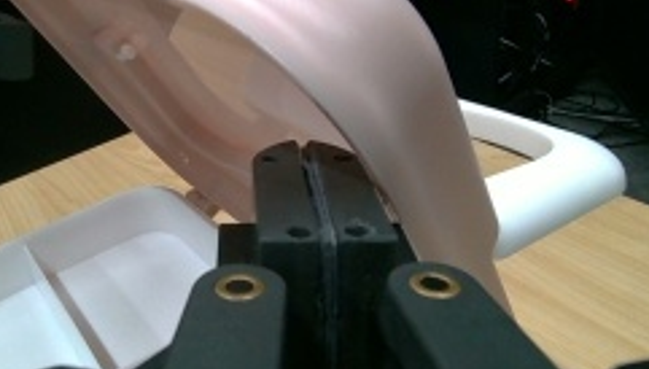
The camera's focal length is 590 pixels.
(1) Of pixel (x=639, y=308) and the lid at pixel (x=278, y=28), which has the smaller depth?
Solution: lid at pixel (x=278, y=28)
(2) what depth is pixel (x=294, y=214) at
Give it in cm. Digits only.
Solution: 8.7
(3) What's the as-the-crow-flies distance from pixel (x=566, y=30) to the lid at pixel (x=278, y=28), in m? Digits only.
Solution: 2.148
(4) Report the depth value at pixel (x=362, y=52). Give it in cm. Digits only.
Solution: 8.5
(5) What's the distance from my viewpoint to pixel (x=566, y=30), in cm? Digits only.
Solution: 201.4
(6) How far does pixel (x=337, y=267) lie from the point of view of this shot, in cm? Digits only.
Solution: 8.0
